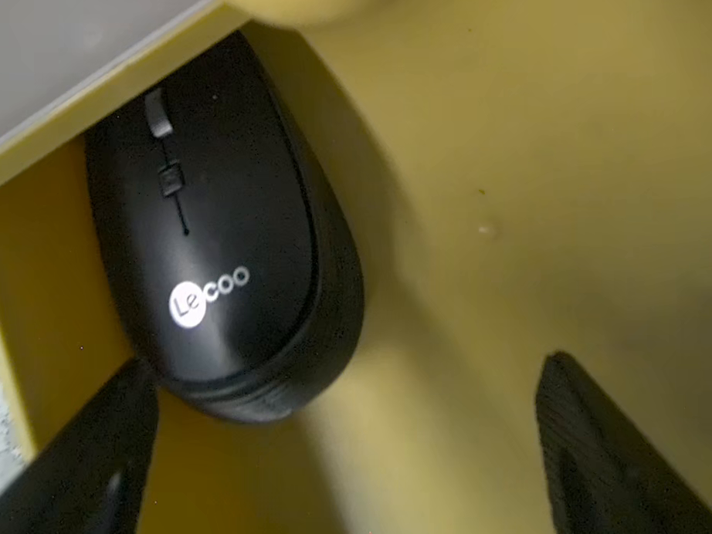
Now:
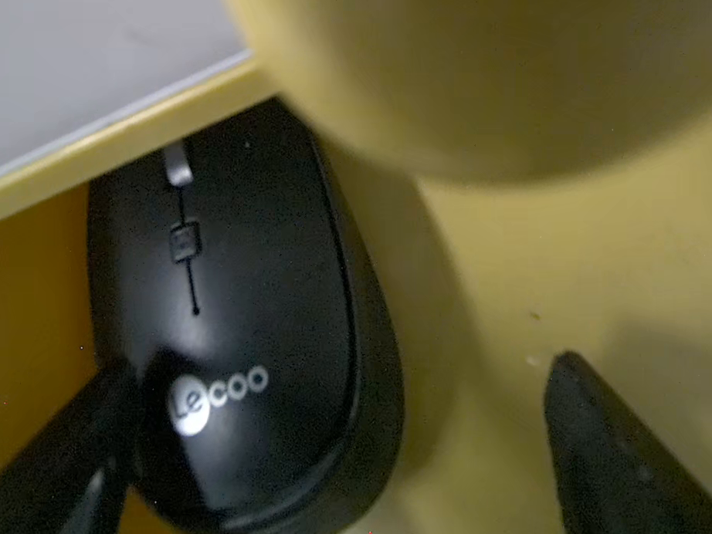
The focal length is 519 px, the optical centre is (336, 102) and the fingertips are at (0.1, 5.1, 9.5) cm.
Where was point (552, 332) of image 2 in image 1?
[499, 202]
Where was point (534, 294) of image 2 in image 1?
[478, 177]
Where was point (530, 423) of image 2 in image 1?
[483, 274]
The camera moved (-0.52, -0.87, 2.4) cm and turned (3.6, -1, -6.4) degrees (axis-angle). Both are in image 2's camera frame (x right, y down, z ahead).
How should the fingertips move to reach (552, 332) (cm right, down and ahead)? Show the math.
In image 1: (499, 202)
Lens distortion: small
With the camera's turn undone = (499, 202) rotated by (-3.6, 1, 6.4) degrees = (497, 255)
Shift in y = 255 - 332 = -77 px
Pixels from centre = 255 - 102 = 153 px
Depth = (focal length * move down - pixels from centre * move ahead) / shift = (519 * (-0.87) - 153 * 2.4) / (-77) = (-451.53 - 367.2) / (-77) = -818.73 / (-77) = 10.6 cm
Right of the camera ≈ 4.4 cm
Down from the camera ≈ 4.4 cm
From the fingertips = (right, down, depth) - fingertips = (4.4, 4.4, 10.6) - (0.1, 5.1, 9.5) = (4.3, -0.7, 1.1) cm
Is that point where the fingertips would close? maybe
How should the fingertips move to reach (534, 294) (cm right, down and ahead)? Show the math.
In image 1: (478, 177)
Lens distortion: small, but non-square pixels can throw off triangulation
Estimated depth ≈ 11.2 cm
Right of the camera ≈ 4.3 cm
Down from the camera ≈ 3.9 cm
From the fingertips = (right, down, depth) - fingertips = (4.3, 3.9, 11.2) - (0.1, 5.1, 9.5) = (4.2, -1.2, 1.7) cm
Is that point where the fingertips would close? no
